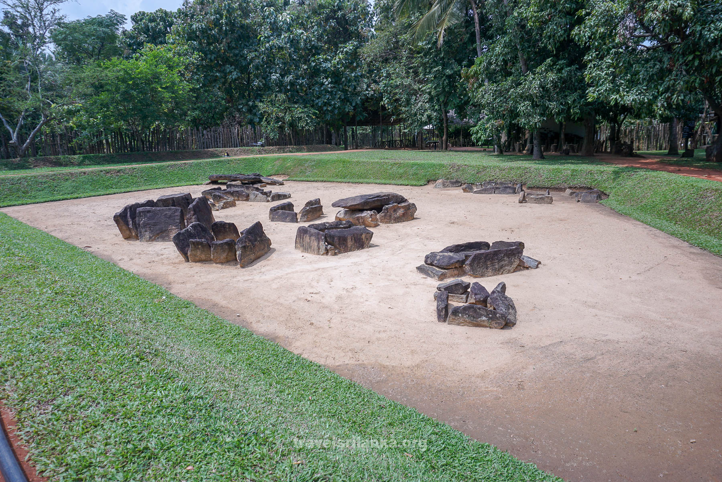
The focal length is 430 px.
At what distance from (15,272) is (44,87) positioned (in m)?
19.3

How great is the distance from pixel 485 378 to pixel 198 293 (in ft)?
12.3

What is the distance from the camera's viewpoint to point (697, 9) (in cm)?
1032

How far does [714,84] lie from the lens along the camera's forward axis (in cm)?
1133

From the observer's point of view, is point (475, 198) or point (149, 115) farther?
point (149, 115)

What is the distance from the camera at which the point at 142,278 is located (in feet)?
19.1

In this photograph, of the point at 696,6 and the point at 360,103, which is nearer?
the point at 696,6

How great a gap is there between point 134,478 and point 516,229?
7.85 m

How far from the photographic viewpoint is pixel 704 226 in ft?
25.5

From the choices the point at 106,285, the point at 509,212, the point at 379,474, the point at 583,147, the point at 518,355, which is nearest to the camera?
the point at 379,474

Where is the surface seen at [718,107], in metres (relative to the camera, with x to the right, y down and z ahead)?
(10.60, -3.94, 12.75)

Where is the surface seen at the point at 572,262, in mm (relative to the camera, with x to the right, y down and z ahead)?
(3141, 319, 6395)

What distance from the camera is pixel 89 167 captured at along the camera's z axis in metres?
18.7

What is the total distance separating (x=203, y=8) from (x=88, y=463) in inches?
1176

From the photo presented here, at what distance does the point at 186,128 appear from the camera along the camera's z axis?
23.5 metres

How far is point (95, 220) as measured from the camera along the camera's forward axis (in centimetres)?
1049

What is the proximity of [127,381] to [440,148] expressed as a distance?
27.1m

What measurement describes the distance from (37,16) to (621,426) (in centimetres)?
2620

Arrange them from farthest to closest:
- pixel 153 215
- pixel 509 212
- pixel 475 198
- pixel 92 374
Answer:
pixel 475 198, pixel 509 212, pixel 153 215, pixel 92 374

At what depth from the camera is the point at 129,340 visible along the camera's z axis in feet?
11.4

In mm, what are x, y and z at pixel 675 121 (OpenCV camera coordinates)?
(14045, -5351, 19250)

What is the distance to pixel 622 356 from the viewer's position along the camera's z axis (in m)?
3.78
